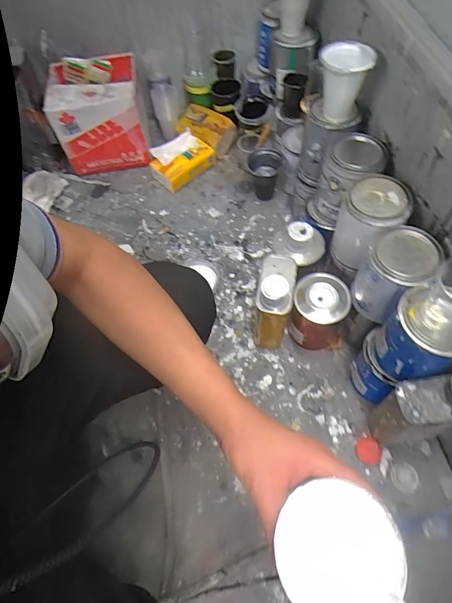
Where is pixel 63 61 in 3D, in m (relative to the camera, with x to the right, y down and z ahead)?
(-0.461, -0.681, 1.079)

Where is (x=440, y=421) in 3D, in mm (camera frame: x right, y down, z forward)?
(303, 171, 540)

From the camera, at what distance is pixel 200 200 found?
3.423 ft

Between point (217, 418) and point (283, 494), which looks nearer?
point (283, 494)

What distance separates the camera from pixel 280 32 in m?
0.93

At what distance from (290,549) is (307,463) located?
2.46 inches

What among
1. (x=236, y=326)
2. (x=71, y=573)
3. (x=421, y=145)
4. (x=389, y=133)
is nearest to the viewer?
(x=71, y=573)

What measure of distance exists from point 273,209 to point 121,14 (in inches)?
26.31

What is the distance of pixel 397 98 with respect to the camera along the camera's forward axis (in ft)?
2.16

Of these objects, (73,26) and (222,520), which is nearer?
(222,520)

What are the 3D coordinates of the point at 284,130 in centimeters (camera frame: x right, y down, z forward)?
(15.2, -44.3, 99.0)

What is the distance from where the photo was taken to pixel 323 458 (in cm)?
31.8

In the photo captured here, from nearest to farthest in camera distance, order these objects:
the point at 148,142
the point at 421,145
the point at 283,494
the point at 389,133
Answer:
the point at 283,494 < the point at 421,145 < the point at 389,133 < the point at 148,142

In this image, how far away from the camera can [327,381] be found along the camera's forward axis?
2.486ft

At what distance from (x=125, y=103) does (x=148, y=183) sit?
210 millimetres

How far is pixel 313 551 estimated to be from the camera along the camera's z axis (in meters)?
0.28

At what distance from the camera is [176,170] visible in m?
1.05

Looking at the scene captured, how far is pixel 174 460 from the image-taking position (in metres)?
0.70

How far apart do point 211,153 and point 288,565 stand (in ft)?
3.30

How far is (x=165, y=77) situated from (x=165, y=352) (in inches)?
39.42

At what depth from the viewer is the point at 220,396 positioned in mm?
348

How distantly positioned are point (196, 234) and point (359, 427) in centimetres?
58.7

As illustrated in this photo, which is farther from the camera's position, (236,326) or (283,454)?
(236,326)
